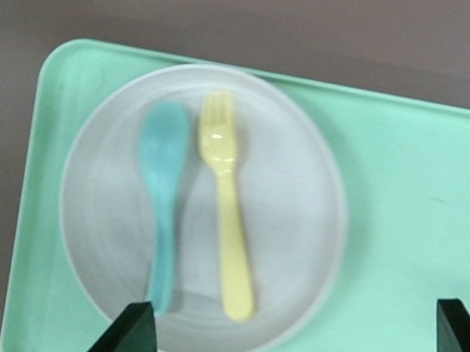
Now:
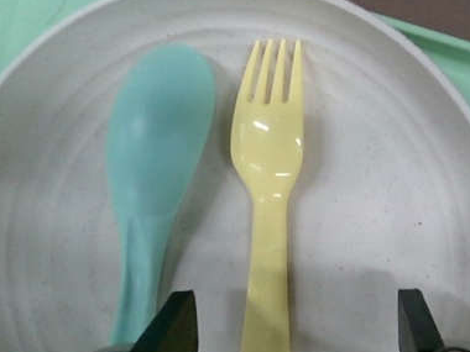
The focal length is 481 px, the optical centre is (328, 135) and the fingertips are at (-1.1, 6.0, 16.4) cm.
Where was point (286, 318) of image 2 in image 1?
[240, 235]
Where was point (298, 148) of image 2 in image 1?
[234, 146]
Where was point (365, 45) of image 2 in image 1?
[259, 90]
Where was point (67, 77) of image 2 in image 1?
[112, 124]
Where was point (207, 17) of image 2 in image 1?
[179, 84]
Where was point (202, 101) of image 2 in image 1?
[182, 128]
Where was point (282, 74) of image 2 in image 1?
[221, 109]
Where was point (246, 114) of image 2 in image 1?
[205, 131]
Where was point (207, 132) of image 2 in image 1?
[186, 144]
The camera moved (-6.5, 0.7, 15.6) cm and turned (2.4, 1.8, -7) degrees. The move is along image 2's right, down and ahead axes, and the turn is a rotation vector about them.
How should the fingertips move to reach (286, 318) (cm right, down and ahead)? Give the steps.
In image 1: (240, 235)
Lens distortion: small
With the camera's turn undone = (240, 235) rotated by (-2.4, -1.8, 7) degrees = (210, 244)
Disparity in x = 210 − 286 = -76 px
Pixels from centre = 210 − 328 = -118 px
Depth = (focal length × move right − pixels from centre × move ahead) ÷ disparity = (481 × (-6.5) − (-118) × 15.6) ÷ (-76) = (-3126.5 − (-1840.8)) ÷ (-76) = -1285.7 ÷ (-76) = 16.9 cm
Right of the camera = (x − centre x) × depth ÷ focal length = (286 − 328) × 16.9 ÷ 481 = -1.5 cm
Down from the camera = (y − centre y) × depth ÷ focal length = (318 − 135) × 16.9 ÷ 481 = 6.4 cm
From the fingertips = (right, down, depth) − fingertips = (-1.5, 6.4, 16.9) − (-1.1, 6.0, 16.4) = (-0.4, 0.4, 0.5) cm
Would the fingertips close on that exact spot? maybe
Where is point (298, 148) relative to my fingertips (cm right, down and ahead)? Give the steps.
In image 1: (234, 146)
Lens distortion: small
With the camera's turn undone = (234, 146) rotated by (-2.4, -1.8, 7) degrees = (216, 154)
Disparity in x = 216 − 298 = -82 px
Pixels from centre = 216 − 328 = -112 px
Depth = (focal length × move right − pixels from centre × move ahead) ÷ disparity = (481 × (-6.5) − (-112) × 15.6) ÷ (-82) = (-3126.5 − (-1747.2)) ÷ (-82) = -1379.3 ÷ (-82) = 16.8 cm
Right of the camera = (x − centre x) × depth ÷ focal length = (298 − 328) × 16.8 ÷ 481 = -1.0 cm
Down from the camera = (y − centre y) × depth ÷ focal length = (148 − 135) × 16.8 ÷ 481 = 0.5 cm
From the fingertips = (right, down, depth) − fingertips = (-1.0, 0.5, 16.8) − (-1.1, 6.0, 16.4) = (0.1, -5.5, 0.4) cm
Would the fingertips close on that exact spot? no
